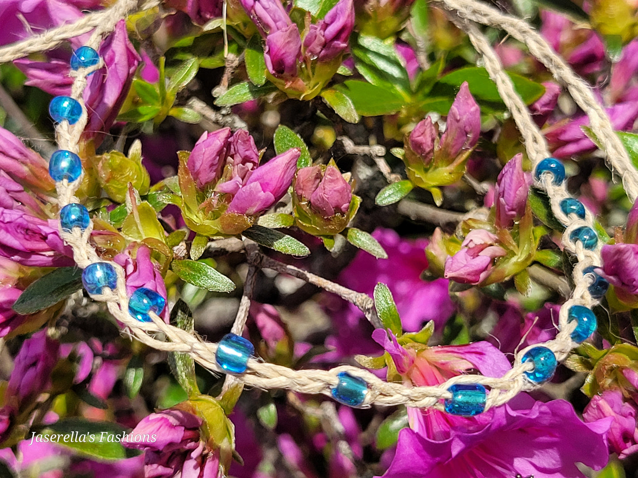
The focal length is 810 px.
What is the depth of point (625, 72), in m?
0.135
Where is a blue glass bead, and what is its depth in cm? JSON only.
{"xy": [349, 389], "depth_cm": 9.7}
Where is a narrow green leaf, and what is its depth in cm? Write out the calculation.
Position in the image: (90, 438)
Edges: (45, 427), (140, 452)
Size in the image = √((140 − 45)² + (452 − 427)²) = 98 px
True size ≈ 1.4 cm
Distance = focal length × true size / size in the image = 810 × 1.4 / 98 = 11.6 cm
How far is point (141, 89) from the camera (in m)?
0.118
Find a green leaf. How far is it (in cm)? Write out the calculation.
Position in the image: (485, 85)
Edges: (437, 81), (544, 90)
Size in the image = √((544 − 437)² + (90 − 81)²) = 107 px
True size ≈ 1.6 cm
Distance = focal length × true size / size in the image = 810 × 1.6 / 107 = 12.1 cm
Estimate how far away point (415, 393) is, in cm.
9.6
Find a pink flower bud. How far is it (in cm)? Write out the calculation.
Position in the image: (461, 124)
Edges: (452, 158), (467, 82)
Size in the image = √((467 − 452)² + (158 − 82)²) = 77 px
True size ≈ 1.1 cm
Distance = focal length × true size / size in the image = 810 × 1.1 / 77 = 11.6 cm
